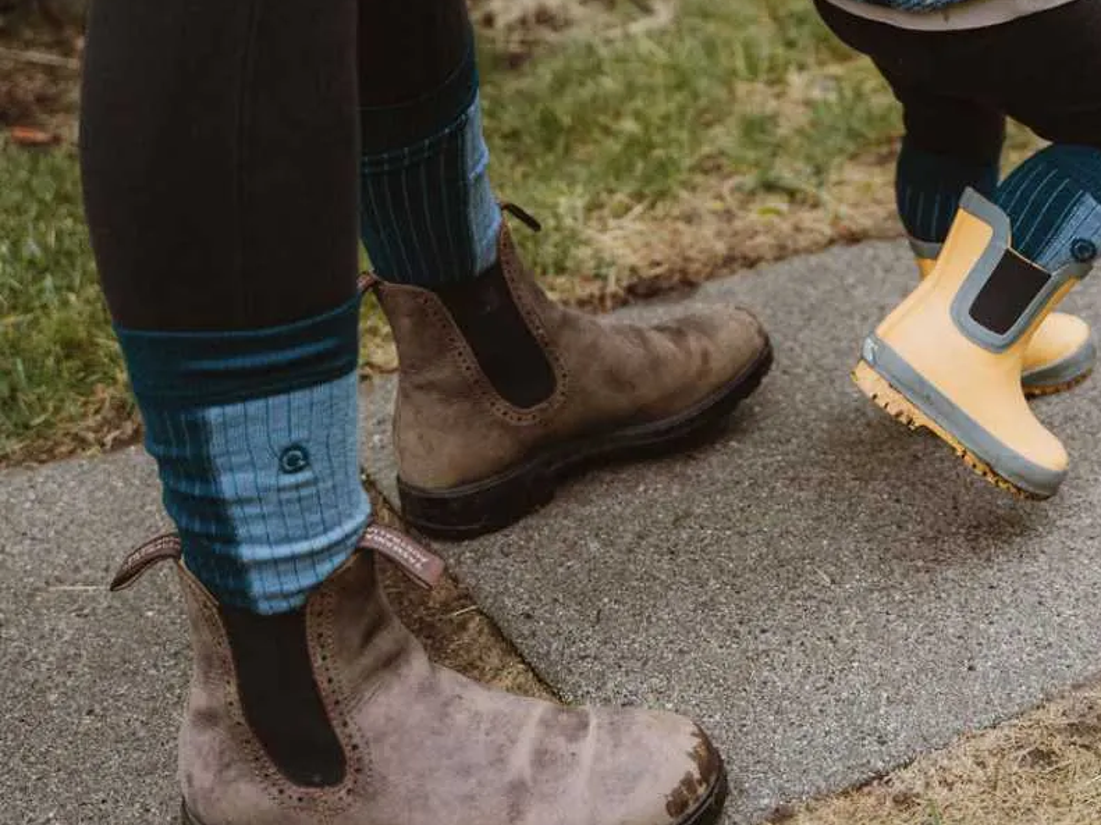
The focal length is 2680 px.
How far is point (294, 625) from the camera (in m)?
1.42
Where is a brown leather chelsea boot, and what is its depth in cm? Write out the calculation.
Position in the image: (546, 391)
Opposite edges: (393, 420), (771, 355)
Apparent size = sqrt((771 - 393)^2 + (420 - 355)^2) = 384 px
Physical size: about 25.2 cm
Distance from the camera = focal length * physical size / apparent size = 2680 * 25.2 / 384 = 175.9 cm
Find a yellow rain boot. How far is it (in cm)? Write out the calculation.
Position in the image: (972, 352)
Opposite edges: (965, 195), (987, 479)
Apparent size = sqrt((987 - 965)^2 + (479 - 195)^2) = 285 px
Physical size: about 18.2 cm
Distance from the camera = focal length * physical size / apparent size = 2680 * 18.2 / 285 = 171.1 cm
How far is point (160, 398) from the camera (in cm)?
136.5
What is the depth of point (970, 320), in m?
1.73
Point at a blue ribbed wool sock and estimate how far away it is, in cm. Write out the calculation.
Position in the image: (258, 452)
Opposite edges: (233, 333), (287, 608)
Apparent size = sqrt((287 - 233)^2 + (608 - 333)^2) = 280 px
Physical size: about 14.5 cm
Distance from the camera = focal length * physical size / apparent size = 2680 * 14.5 / 280 = 138.8 cm
